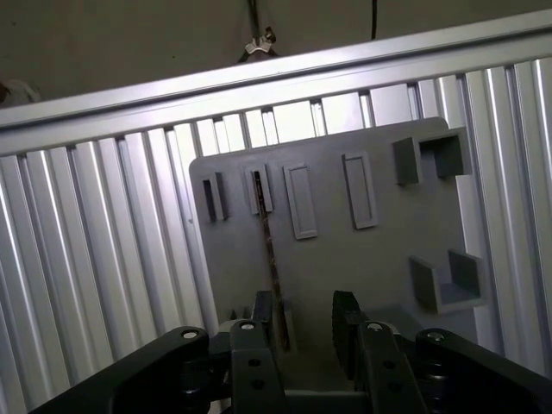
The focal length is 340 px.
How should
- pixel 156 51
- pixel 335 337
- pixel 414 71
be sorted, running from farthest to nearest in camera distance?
pixel 156 51 > pixel 414 71 > pixel 335 337

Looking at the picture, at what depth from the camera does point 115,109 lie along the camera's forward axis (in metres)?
0.275

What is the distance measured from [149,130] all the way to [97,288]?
0.446ft

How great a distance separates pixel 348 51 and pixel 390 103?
0.053 meters

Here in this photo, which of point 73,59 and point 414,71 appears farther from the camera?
point 73,59

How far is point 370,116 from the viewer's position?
274 mm

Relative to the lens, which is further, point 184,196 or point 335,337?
point 184,196

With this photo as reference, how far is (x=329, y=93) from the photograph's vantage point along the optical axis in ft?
0.888

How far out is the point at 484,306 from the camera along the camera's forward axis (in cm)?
28.3

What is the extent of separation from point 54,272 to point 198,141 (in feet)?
0.525

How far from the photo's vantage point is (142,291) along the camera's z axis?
10.96 inches

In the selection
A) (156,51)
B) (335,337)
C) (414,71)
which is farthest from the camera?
(156,51)

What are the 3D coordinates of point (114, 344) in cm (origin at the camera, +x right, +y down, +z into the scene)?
(-13.5, 11.1, 28.1)

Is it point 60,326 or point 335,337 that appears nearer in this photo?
point 335,337

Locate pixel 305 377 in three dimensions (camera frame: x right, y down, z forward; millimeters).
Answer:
(24, 137, 279)

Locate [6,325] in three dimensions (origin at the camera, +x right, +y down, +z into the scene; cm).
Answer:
(-22.3, 9.5, 27.8)

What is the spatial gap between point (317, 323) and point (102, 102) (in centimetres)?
24.6

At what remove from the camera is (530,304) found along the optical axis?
283 mm

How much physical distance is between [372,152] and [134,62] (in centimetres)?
97.4

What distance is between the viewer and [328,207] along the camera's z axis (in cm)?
26.8

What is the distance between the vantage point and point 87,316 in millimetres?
279

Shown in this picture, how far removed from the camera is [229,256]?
0.269 meters

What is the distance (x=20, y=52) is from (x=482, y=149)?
1264mm
